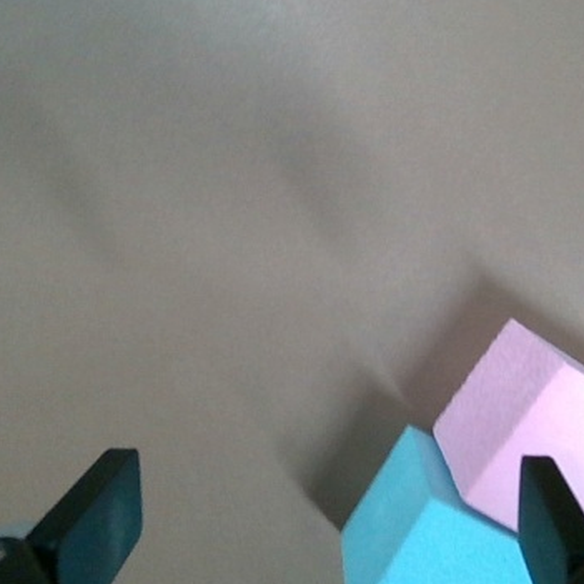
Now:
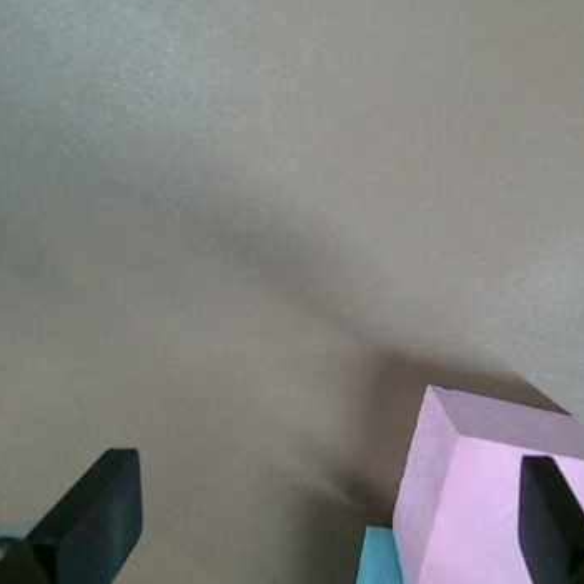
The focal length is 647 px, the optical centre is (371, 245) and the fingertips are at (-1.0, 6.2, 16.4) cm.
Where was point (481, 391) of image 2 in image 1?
[551, 341]
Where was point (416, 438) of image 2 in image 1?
[485, 361]
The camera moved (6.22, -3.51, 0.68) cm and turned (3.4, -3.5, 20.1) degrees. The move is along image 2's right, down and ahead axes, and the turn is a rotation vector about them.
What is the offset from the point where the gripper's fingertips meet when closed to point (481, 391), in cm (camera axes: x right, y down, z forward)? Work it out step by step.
Same point in image 1: (551, 341)
Lens distortion: small
With the camera's turn undone = (551, 341) rotated by (-3.4, 3.5, -20.1) degrees = (625, 305)
Shift in x = 625 − 481 = 144 px
Pixels from centre = 625 − 371 = 254 px
Depth = (focal length × move right − pixels from centre × move ahead) / shift = (647 × 6.22 − 254 × 0.68) / 144 = (4024.34 − 172.72) / 144 = 3851.62 / 144 = 26.7 cm
Right of the camera = (x − centre x) × depth / focal length = (481 − 371) × 26.7 / 647 = 4.5 cm
Down from the camera = (y − centre y) × depth / focal length = (391 − 245) × 26.7 / 647 = 6.0 cm
From the fingertips = (right, down, depth) − fingertips = (4.5, 6.0, 26.7) − (-1.0, 6.2, 16.4) = (5.5, -0.2, 10.3) cm
Would closing now pinch that exact spot? no
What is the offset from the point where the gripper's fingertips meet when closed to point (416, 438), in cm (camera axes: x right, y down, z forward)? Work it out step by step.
Same point in image 1: (485, 361)
Lens distortion: small
With the camera's turn undone = (485, 361) rotated by (-3.4, 3.5, -20.1) degrees = (568, 348)
Shift in x = 568 − 416 = 152 px
Pixels from centre = 568 − 371 = 197 px
Depth = (focal length × move right − pixels from centre × move ahead) / shift = (647 × 6.22 − 197 × 0.68) / 152 = (4024.34 − 133.96) / 152 = 3890.38 / 152 = 25.6 cm
Right of the camera = (x − centre x) × depth / focal length = (416 − 371) × 25.6 / 647 = 1.8 cm
Down from the camera = (y − centre y) × depth / focal length = (438 − 245) × 25.6 / 647 = 7.6 cm
From the fingertips = (right, down, depth) − fingertips = (1.8, 7.6, 25.6) − (-1.0, 6.2, 16.4) = (2.8, 1.4, 9.2) cm
Would closing now pinch that exact spot? no
